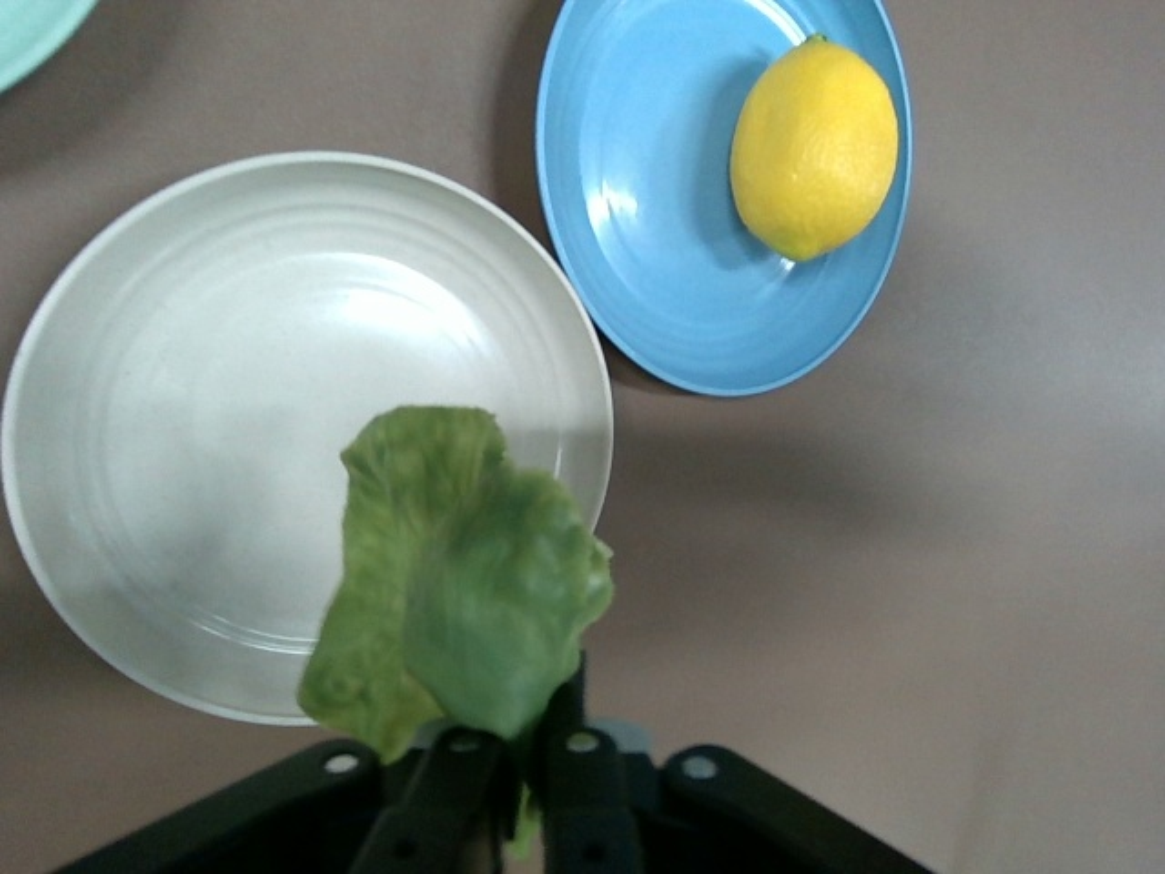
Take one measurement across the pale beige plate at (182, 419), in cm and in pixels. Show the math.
Real span: about 18.7 cm
Edge pixels: (45, 593), (536, 244)
Apparent span = sqrt((536 - 45)^2 + (593 - 244)^2) = 602 px
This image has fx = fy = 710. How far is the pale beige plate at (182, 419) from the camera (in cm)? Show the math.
Depth = focal length * real span / apparent span = 710 * 18.7 / 602 = 22.1 cm
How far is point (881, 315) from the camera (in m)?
0.379
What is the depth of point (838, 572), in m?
0.403
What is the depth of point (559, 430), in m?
0.283
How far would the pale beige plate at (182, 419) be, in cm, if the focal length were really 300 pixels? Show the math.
Depth = focal length * real span / apparent span = 300 * 18.7 / 602 = 9.3 cm
